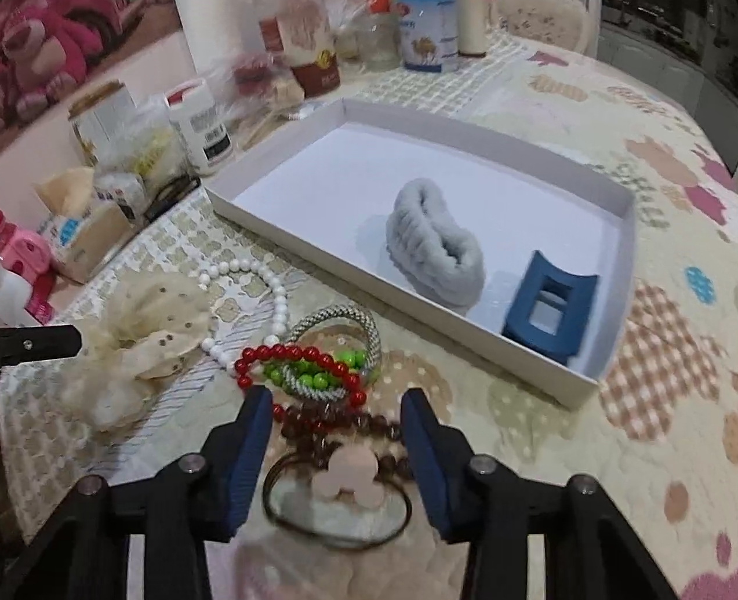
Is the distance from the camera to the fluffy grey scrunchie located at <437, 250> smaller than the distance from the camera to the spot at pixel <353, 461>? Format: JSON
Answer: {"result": false}
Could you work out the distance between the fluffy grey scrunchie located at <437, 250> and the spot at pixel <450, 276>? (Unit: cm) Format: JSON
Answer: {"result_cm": 1.6}
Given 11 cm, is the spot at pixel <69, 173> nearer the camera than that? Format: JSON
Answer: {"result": false}
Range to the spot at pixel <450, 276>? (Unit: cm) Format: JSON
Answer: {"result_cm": 19.5}
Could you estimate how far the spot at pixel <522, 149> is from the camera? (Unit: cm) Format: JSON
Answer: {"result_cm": 29.6}
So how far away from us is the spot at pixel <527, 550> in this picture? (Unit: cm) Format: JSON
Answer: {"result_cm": 5.1}
